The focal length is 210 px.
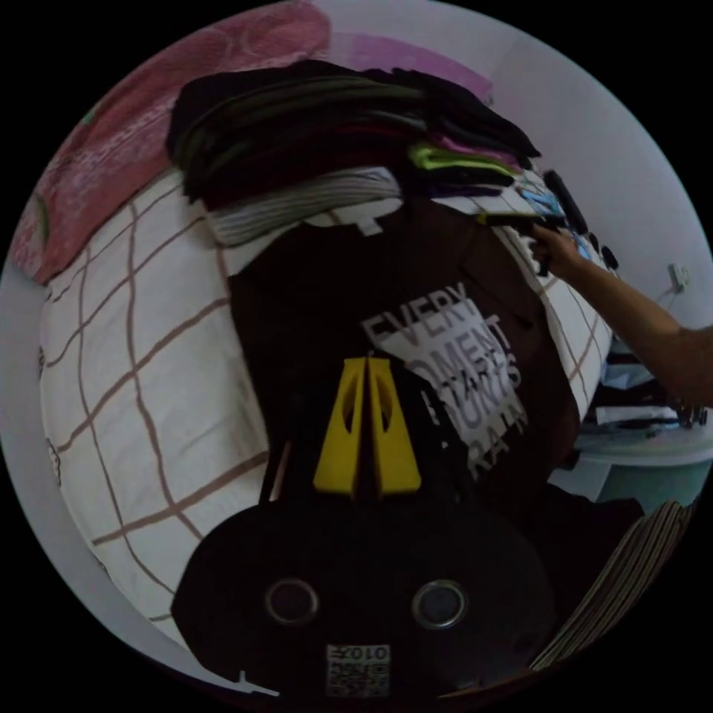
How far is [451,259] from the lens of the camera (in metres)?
0.348

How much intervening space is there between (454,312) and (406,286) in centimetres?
9.4

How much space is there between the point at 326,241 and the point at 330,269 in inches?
2.49

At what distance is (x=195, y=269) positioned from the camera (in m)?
0.271

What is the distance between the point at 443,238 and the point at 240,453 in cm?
51.3

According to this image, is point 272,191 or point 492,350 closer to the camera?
point 272,191

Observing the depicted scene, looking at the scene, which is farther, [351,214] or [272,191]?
[351,214]

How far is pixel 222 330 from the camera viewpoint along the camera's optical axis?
26.3 centimetres

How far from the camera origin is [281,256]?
0.973ft

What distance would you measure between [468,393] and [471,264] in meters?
0.253

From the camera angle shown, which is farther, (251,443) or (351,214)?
(351,214)

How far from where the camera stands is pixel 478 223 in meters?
0.390

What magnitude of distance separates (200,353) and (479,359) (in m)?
0.437

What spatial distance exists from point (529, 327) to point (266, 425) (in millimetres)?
516

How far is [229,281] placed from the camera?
0.278 m

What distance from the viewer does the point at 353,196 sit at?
313 millimetres

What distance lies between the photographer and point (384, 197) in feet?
1.160

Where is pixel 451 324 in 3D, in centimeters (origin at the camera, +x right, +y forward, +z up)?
(15.1, 32.1, 6.5)

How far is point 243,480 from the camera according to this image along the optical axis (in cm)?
23.0

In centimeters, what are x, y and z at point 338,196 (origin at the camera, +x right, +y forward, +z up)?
(-3.9, 29.8, 29.8)

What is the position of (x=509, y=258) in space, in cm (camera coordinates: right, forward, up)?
(35.2, 37.7, 24.8)
